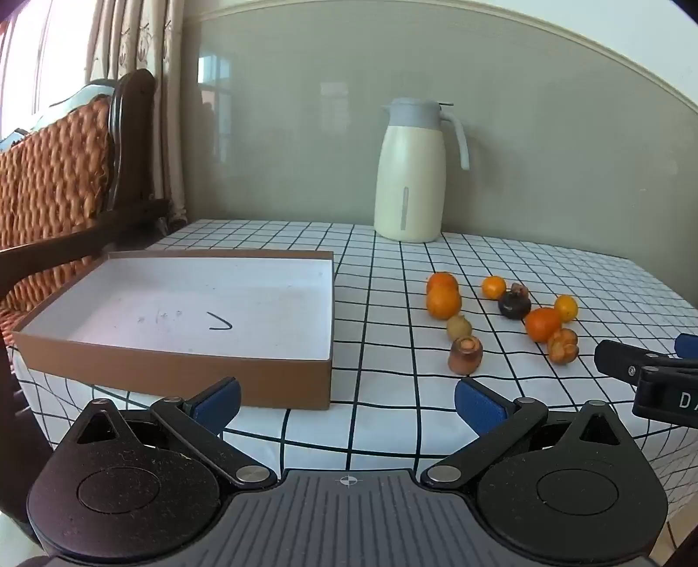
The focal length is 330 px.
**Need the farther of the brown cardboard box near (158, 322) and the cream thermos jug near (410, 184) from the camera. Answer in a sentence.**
Between the brown cardboard box near (158, 322) and the cream thermos jug near (410, 184), the object deeper in the scene is the cream thermos jug.

